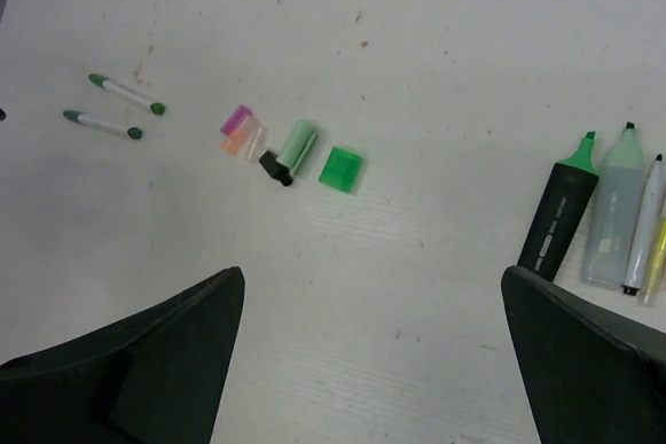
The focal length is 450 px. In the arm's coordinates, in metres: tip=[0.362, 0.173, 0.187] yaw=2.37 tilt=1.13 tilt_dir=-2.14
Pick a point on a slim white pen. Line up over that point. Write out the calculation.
Slim white pen: at (653, 195)
Going straight down, the gripper lands at: (474, 279)
Error right in the picture ≈ 0.110 m
Error up in the picture ≈ 0.046 m
Picture right, in the arm's axes = (cos(yaw), sin(yaw)) = (cos(2.37), sin(2.37)) = (-0.717, 0.697)
Picture up, in the arm's axes = (-sin(yaw), cos(yaw)) = (-0.697, -0.717)
Move = error right × picture right + error up × picture up = 0.110 × (-0.717, 0.697) + 0.046 × (-0.697, -0.717) = (-0.111, 0.044) m
New position = tip + move = (0.362, 0.173) + (-0.111, 0.044) = (0.251, 0.217) m
Length of the move = √((-0.111)² + 0.044²) = 0.119 m
Already lined up (within 0.02 m)? 0.119 ≥ 0.02, so no
